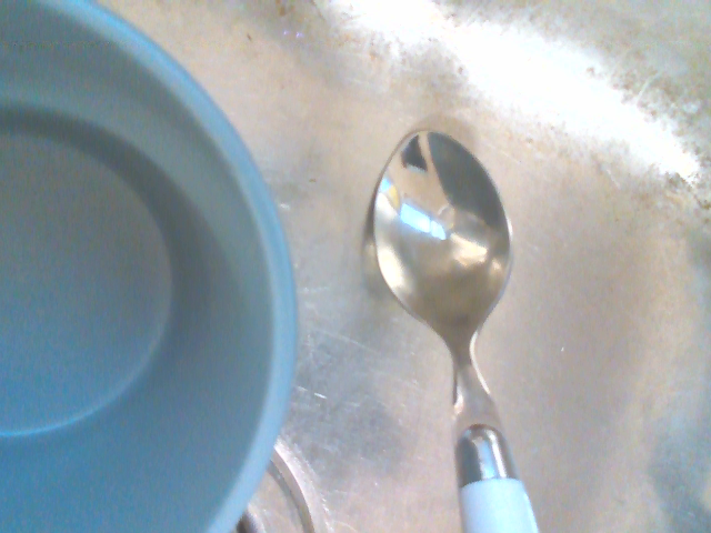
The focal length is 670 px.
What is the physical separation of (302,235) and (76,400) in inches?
2.55

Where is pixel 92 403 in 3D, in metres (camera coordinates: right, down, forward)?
(-0.059, 0.032, 0.152)

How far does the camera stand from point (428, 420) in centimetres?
18.3

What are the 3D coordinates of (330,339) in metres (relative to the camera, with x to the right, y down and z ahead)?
(-0.007, 0.020, 0.175)

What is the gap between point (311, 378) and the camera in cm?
17.4

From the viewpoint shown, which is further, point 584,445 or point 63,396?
point 584,445

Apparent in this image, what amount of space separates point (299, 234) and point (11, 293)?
0.066 m

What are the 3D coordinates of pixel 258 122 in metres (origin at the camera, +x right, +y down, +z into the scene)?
(-0.025, -0.034, 0.168)

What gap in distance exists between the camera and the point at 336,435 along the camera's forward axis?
0.579 ft

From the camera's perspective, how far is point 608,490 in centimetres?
19.8

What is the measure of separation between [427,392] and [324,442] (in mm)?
31

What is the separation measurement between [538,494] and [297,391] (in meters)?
0.076

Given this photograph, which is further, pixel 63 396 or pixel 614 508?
pixel 614 508

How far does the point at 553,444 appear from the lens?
0.631 feet

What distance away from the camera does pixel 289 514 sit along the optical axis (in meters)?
0.175

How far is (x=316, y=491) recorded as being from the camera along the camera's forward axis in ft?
0.576

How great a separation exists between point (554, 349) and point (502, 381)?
18 mm

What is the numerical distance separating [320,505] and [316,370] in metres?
0.035

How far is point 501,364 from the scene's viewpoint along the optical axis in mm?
187

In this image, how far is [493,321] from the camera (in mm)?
186
